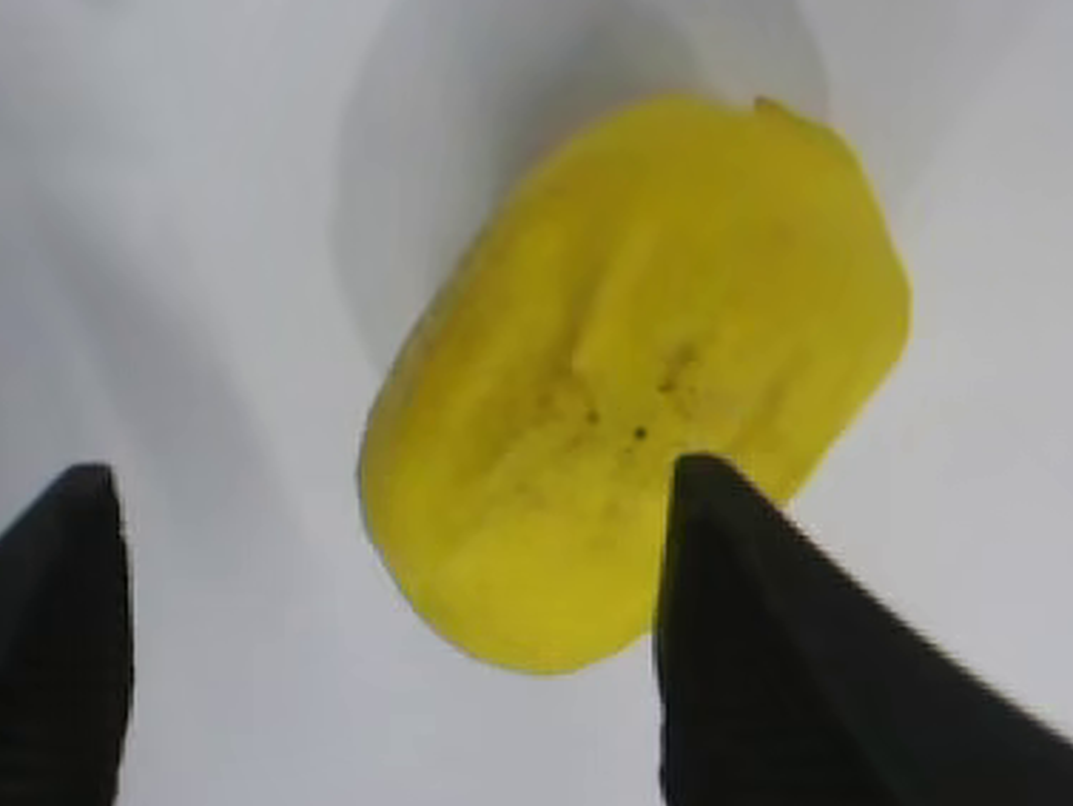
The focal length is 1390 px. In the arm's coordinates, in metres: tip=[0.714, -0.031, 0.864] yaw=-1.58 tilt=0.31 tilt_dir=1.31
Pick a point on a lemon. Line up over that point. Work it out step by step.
Lemon: at (684, 286)
Spot straight below the gripper: (461, 408)
Offset right in the picture ≈ 0.022 m
Offset up in the picture ≈ 0.015 m
Picture right, in the arm's axes = (cos(yaw), sin(yaw)) = (cos(-1.58), sin(-1.58)) = (-0.009, -1.000)
Picture up, in the arm's axes = (-sin(yaw), cos(yaw)) = (1.000, -0.009)
Move = offset right × picture right + offset up × picture up = 0.022 × (-0.009, -1.000) + 0.015 × (1.000, -0.009) = (0.015, -0.022) m
Goal = tip + move = (0.714, -0.031) + (0.015, -0.022) = (0.729, -0.053) m
Distance to move = √(0.015² + (-0.022)²) = 0.027 m
Already lined up (within 0.02 m)? 0.027 ≥ 0.02, so no
